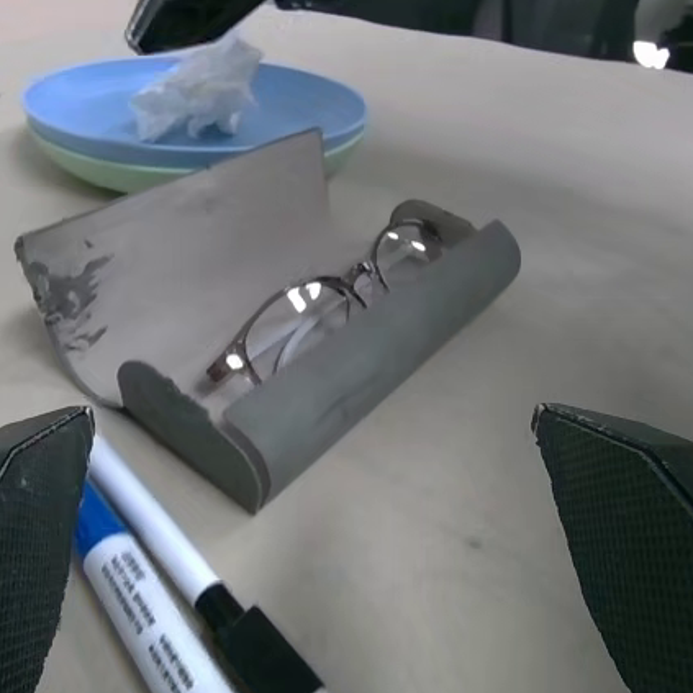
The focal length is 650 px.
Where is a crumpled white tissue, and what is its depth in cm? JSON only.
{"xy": [195, 92], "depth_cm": 31.9}
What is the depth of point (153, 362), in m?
0.21
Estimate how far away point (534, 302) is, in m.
0.25
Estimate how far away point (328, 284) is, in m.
0.23
